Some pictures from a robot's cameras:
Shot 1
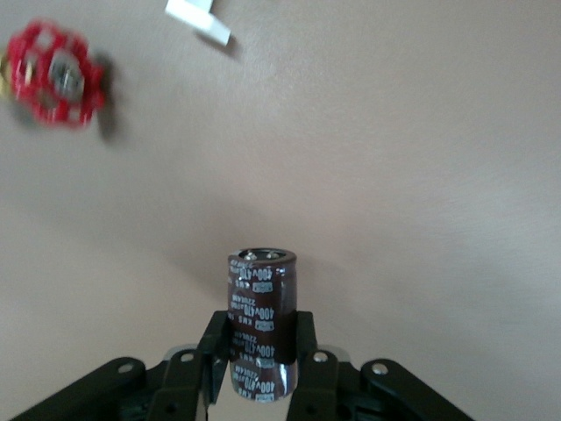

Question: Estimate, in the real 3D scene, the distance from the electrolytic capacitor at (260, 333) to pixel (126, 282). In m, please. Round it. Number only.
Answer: 0.13

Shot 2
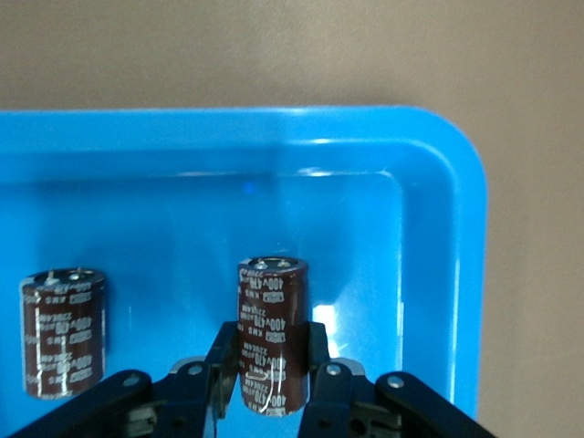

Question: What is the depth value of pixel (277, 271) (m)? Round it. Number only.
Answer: 0.14

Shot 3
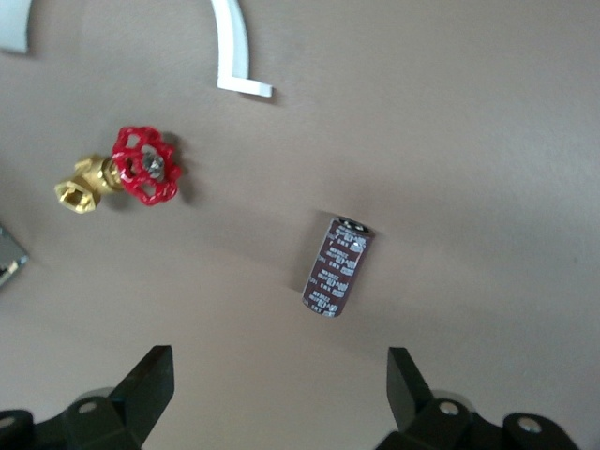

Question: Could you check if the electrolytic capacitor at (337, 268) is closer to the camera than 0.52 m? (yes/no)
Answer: yes

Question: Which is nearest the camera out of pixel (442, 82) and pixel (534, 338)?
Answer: pixel (442, 82)

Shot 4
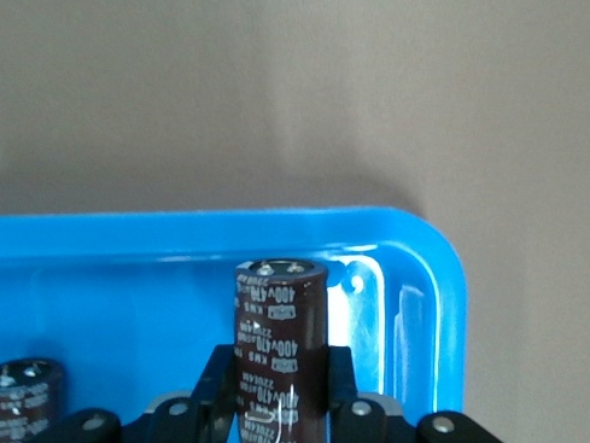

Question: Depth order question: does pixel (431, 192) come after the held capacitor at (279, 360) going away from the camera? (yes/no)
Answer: yes

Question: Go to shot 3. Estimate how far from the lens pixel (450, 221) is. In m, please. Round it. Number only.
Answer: 0.24

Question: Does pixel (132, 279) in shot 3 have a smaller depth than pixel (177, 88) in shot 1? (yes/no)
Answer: no

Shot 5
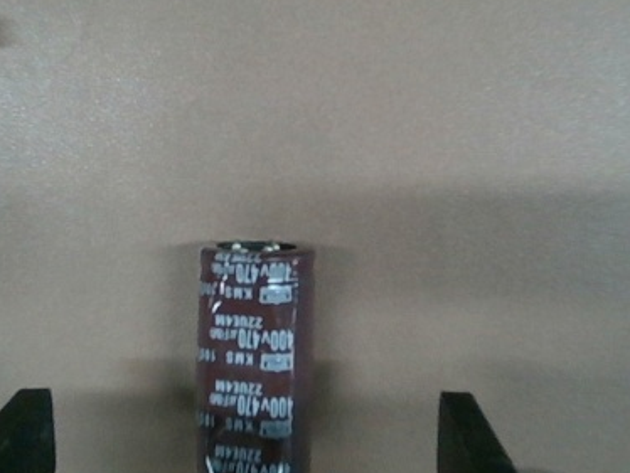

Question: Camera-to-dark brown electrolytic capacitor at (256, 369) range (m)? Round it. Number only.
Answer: 0.16

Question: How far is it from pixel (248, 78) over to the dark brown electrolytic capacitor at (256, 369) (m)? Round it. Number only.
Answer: 0.08

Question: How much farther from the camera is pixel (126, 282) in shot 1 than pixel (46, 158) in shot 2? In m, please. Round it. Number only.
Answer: 0.10

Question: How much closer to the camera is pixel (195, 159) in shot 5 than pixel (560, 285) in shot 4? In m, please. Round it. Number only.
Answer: 0.03

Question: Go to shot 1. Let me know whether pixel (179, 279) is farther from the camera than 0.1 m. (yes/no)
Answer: yes

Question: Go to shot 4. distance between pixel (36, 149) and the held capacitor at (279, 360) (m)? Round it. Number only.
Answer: 0.13

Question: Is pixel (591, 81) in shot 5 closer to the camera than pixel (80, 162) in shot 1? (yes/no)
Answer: yes

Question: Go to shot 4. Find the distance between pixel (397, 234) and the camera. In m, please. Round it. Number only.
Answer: 0.17

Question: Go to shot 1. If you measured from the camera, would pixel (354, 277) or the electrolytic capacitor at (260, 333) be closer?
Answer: electrolytic capacitor at (260, 333)

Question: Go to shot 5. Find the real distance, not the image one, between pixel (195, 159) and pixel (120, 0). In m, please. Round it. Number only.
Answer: 0.05

